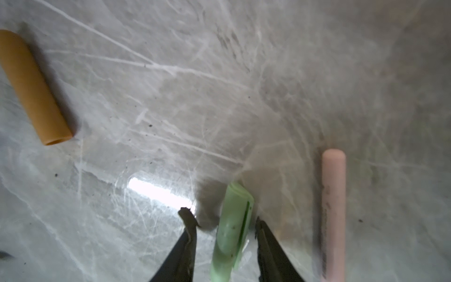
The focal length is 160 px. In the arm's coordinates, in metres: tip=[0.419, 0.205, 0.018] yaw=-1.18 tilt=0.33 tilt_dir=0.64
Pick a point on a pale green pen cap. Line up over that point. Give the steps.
Pale green pen cap: at (238, 200)
Where the gripper would land: (223, 230)
Gap right in the picture ≈ 0.009 m
Gap up in the picture ≈ 0.019 m
Picture right, in the arm's axes = (cos(yaw), sin(yaw)) = (cos(-1.18), sin(-1.18)) = (0.381, -0.925)
Picture up, in the arm's axes = (-sin(yaw), cos(yaw)) = (0.925, 0.381)
Move = gap right · picture right + gap up · picture up = 0.009 · (0.381, -0.925) + 0.019 · (0.925, 0.381) = (0.021, -0.001) m
Target = tip + move = (0.419, 0.205) + (0.021, -0.001) = (0.440, 0.204) m
Distance to move = √(0.021² + (-0.001)²) = 0.021 m
Lined up to begin with (within 0.02 m)? 0.021 ≥ 0.02, so no
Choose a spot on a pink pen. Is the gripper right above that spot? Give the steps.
Pink pen: at (334, 157)
Where the gripper would land: (223, 230)
Gap right in the picture ≈ 0.057 m
Gap up in the picture ≈ 0.044 m
Picture right, in the arm's axes = (cos(yaw), sin(yaw)) = (cos(-1.18), sin(-1.18)) = (0.381, -0.925)
Picture up, in the arm's axes = (-sin(yaw), cos(yaw)) = (0.925, 0.381)
Move = gap right · picture right + gap up · picture up = 0.057 · (0.381, -0.925) + 0.044 · (0.925, 0.381) = (0.062, -0.036) m
Target = tip + move = (0.419, 0.205) + (0.062, -0.036) = (0.481, 0.169) m
Distance to move = √(0.062² + (-0.036)²) = 0.072 m
Lined up (within 0.02 m)? 0.072 ≥ 0.02, so no
